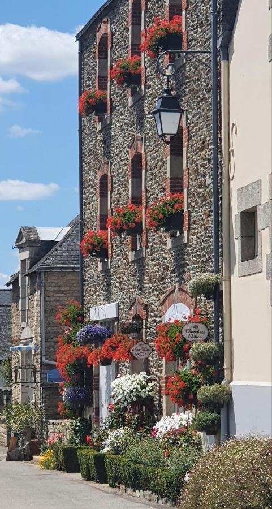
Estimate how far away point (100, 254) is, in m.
20.594
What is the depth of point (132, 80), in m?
18.750
